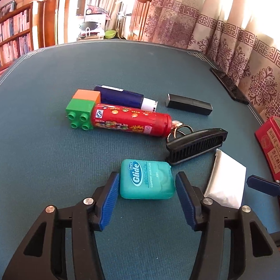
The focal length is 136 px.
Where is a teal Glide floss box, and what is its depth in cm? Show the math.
Pixel: (147, 179)
Opposite edges: (147, 199), (148, 160)
Size in the image = √((148 - 147)² + (199 - 160)²) = 39 px
Actual size ≈ 3.6 cm
Distance = focal length × actual size / size in the image = 136 × 3.6 / 39 = 12.6 cm
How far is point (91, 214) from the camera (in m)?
0.068
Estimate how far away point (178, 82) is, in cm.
26.8
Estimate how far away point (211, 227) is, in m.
0.053
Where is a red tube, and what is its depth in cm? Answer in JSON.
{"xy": [129, 122], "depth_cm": 14.3}
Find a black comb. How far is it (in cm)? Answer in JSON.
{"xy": [195, 145], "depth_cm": 14.7}
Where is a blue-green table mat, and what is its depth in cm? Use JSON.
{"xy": [38, 169], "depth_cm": 11.4}
